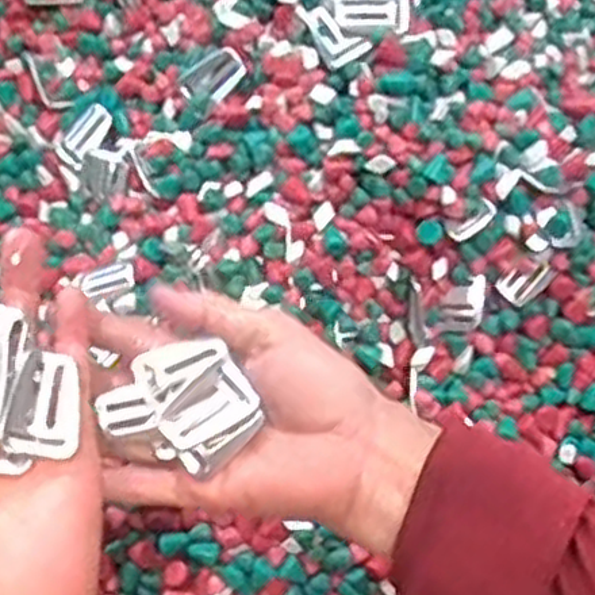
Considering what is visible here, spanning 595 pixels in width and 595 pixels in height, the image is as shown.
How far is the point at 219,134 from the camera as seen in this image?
0.535 m

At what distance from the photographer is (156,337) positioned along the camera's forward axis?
1.221 feet

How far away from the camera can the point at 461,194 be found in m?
0.513

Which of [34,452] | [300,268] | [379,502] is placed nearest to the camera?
[34,452]

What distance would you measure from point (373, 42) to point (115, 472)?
0.282 m

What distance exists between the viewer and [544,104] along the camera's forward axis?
1.767 ft

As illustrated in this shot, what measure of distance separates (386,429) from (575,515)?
77 millimetres

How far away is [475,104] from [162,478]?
28.5cm

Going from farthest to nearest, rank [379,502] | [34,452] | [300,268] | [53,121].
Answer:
1. [53,121]
2. [300,268]
3. [379,502]
4. [34,452]

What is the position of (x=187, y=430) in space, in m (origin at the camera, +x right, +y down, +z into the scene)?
(-0.044, 0.054, 0.358)

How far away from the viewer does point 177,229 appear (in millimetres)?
528

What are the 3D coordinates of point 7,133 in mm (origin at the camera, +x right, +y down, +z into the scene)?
(-184, -104, 579)

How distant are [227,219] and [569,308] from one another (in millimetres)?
206

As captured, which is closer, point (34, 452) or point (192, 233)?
point (34, 452)

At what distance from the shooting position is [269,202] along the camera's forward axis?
521 mm

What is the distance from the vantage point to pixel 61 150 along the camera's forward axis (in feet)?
1.868

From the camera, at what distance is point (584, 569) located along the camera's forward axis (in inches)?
12.51

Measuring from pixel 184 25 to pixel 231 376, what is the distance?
0.270 m

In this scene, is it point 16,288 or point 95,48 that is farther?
point 95,48

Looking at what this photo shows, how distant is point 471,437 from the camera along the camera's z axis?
35.1 centimetres

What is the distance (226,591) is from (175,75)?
0.997ft

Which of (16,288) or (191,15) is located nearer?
(16,288)

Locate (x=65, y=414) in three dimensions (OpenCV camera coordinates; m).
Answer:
(-0.083, 0.042, 0.315)
